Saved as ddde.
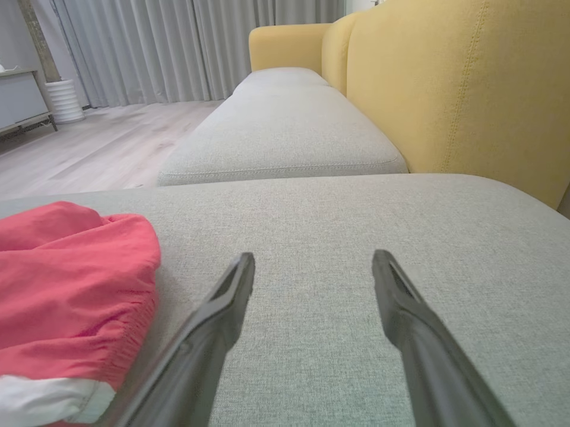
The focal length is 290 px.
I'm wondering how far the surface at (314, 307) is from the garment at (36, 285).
~17.4 centimetres

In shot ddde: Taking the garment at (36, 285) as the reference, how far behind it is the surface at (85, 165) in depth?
~161.0 centimetres

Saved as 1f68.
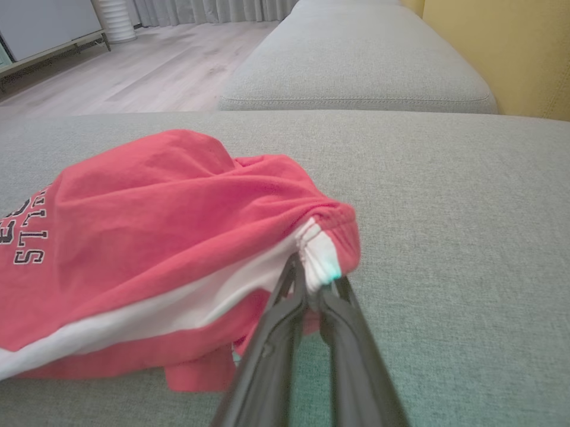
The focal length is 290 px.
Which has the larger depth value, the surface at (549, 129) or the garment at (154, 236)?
The surface at (549, 129)

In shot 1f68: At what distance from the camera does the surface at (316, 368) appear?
~14.3 centimetres

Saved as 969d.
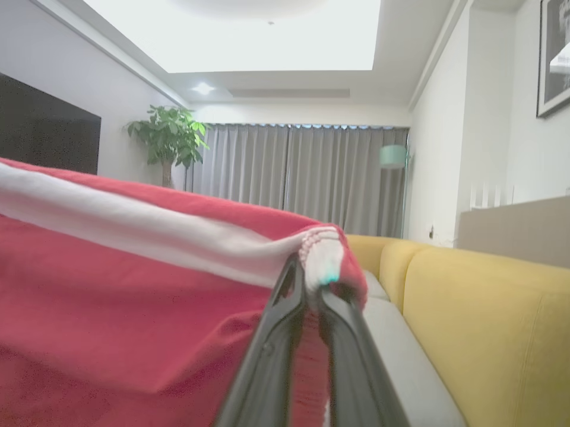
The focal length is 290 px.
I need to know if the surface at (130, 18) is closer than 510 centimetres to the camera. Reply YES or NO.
YES

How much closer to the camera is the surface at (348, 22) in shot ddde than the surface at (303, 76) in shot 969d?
181.9 centimetres

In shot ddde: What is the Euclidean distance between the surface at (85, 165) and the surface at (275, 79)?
~121.1 centimetres

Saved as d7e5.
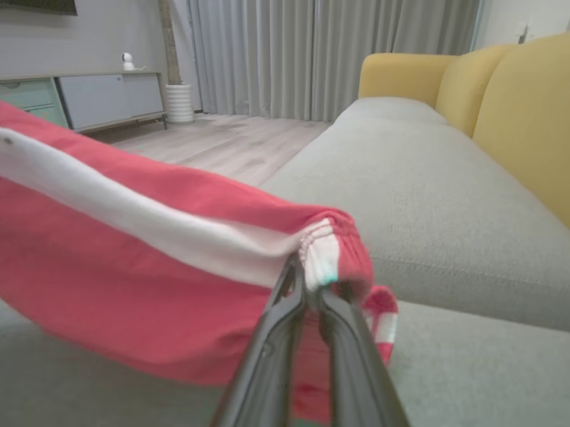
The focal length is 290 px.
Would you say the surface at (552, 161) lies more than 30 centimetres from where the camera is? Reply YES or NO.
YES

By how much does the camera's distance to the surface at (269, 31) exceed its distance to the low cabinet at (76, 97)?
~125.6 centimetres

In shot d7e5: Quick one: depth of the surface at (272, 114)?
~362.1 centimetres

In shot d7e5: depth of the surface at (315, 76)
~329.8 centimetres

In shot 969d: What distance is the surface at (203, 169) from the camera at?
~421.6 centimetres

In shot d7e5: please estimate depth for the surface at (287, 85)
~343.3 centimetres

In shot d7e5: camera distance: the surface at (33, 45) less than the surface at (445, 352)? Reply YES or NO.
NO

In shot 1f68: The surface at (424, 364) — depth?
~13.8 centimetres

